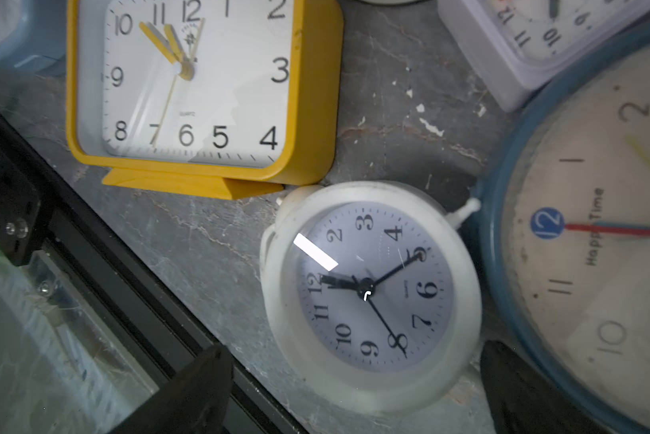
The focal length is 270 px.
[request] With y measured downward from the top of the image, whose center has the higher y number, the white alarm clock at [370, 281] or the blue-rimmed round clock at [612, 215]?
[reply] the white alarm clock
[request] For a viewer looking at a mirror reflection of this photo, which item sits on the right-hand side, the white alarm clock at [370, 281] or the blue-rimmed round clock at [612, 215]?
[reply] the white alarm clock
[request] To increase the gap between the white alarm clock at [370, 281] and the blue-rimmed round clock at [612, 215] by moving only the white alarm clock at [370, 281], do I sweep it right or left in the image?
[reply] left
